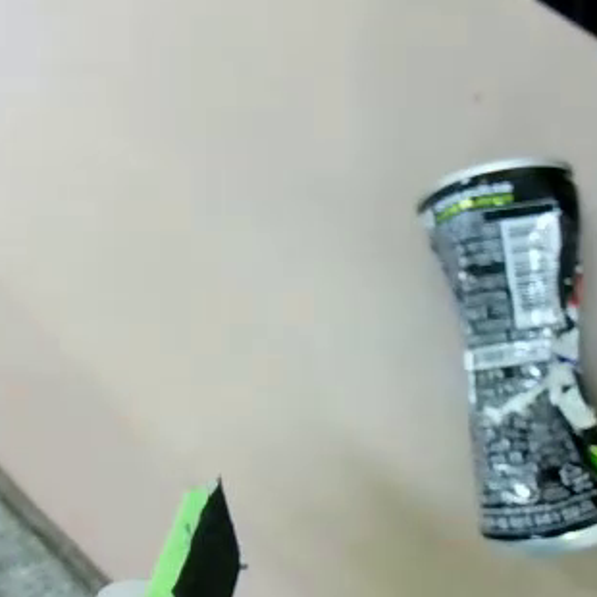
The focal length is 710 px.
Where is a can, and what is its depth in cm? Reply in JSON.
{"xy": [503, 220], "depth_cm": 19.6}
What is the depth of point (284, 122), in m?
0.26
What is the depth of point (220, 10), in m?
0.27
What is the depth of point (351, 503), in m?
0.24
